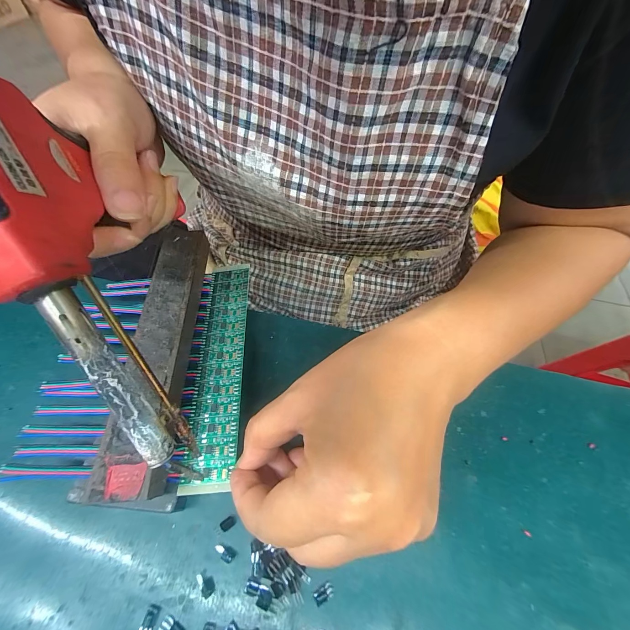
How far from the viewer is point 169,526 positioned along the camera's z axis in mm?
162

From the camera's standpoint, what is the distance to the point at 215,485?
0.157 m

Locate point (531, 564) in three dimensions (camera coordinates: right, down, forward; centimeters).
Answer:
(12.0, 13.8, 15.6)

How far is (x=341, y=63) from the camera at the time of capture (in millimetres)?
114

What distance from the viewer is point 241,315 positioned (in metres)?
0.215

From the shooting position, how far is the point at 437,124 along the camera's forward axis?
0.131m

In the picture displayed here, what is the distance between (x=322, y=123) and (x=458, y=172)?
0.242 feet

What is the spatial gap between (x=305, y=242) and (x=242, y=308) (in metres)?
0.093

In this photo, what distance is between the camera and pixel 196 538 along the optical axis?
0.524 feet

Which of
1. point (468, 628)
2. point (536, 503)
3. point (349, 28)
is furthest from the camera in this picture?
point (536, 503)

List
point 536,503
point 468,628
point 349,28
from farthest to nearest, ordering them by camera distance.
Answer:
point 536,503, point 468,628, point 349,28

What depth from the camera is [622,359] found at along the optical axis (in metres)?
0.602

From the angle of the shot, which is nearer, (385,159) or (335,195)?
(385,159)

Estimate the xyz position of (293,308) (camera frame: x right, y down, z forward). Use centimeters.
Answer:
(-2.3, -0.7, 30.1)

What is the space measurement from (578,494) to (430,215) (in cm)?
19.6

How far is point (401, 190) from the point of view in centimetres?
15.8

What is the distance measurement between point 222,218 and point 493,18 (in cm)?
25.7

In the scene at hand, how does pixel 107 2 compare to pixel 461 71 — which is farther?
pixel 107 2

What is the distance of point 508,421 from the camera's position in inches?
7.73

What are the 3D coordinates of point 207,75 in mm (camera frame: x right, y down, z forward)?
(-55, -122, 144)

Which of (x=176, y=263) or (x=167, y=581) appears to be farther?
(x=176, y=263)

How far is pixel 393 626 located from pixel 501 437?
0.123 metres
